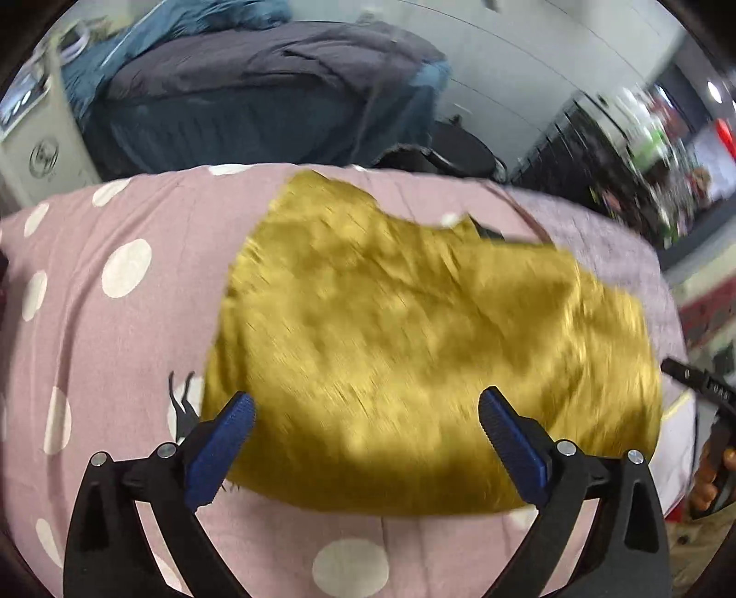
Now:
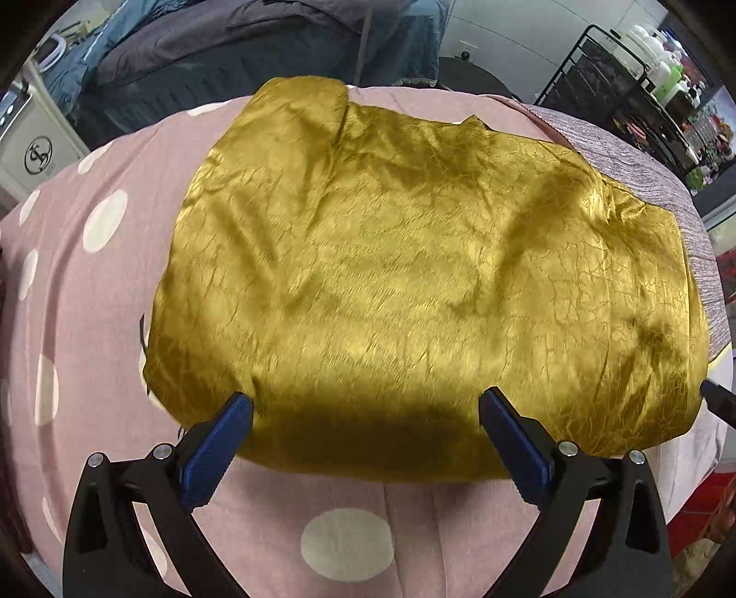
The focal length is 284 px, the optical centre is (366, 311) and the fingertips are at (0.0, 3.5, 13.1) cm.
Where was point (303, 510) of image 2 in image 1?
[313, 541]
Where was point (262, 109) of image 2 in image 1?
[299, 211]
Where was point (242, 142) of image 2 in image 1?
[280, 242]
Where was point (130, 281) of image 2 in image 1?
[155, 338]
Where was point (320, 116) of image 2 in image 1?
[348, 224]
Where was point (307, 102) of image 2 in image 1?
[337, 211]
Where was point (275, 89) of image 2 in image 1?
[310, 194]
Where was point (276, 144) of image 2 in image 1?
[309, 248]
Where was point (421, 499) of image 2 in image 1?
[413, 530]
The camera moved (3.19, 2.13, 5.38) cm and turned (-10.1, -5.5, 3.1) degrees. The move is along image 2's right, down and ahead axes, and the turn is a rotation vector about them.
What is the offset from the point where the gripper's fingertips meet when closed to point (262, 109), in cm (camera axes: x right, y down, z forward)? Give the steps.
In image 1: (299, 211)
Lens distortion: too large to triangulate
Estimated depth ≈ 14.8 cm
Right of the camera ≈ -7.1 cm
Down from the camera ≈ -13.9 cm
Offset = (right, down, depth) − fingertips = (-7.1, -13.9, 14.8) − (0.0, 3.5, 13.1) = (-7.1, -17.4, 1.7) cm
Would closing now pinch that exact spot? no
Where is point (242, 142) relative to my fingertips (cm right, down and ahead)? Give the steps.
In image 1: (280, 242)
Lens distortion: too large to triangulate
Estimated depth ≈ 14.3 cm
Right of the camera ≈ -7.8 cm
Down from the camera ≈ -10.7 cm
Offset = (right, down, depth) − fingertips = (-7.8, -10.7, 14.3) − (0.0, 3.5, 13.1) = (-7.8, -14.2, 1.2) cm
Would closing now pinch that exact spot? no
